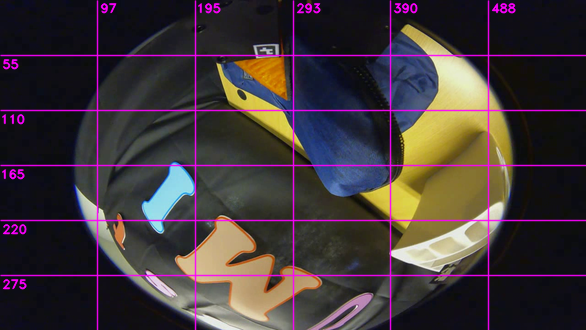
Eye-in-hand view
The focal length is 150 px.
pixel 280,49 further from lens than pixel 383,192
no
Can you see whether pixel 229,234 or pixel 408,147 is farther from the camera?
Between pixel 229,234 and pixel 408,147, the more distant from the lens is pixel 229,234.
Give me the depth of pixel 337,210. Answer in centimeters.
Pixel 337,210 lies at roughly 39.9 centimetres from the camera.
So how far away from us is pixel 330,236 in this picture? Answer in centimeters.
The picture puts pixel 330,236 at a depth of 35.3 centimetres.
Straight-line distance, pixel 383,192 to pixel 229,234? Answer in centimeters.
The vector from pixel 383,192 to pixel 229,234 has a length of 44.6 centimetres.
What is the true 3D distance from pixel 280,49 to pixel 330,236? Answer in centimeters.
The straight-line distance between pixel 280,49 and pixel 330,236 is 44.4 centimetres.
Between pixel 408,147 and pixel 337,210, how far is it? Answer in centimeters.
Straight-line distance, pixel 337,210 to pixel 408,147: 28.4 centimetres.
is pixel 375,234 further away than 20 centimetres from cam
yes
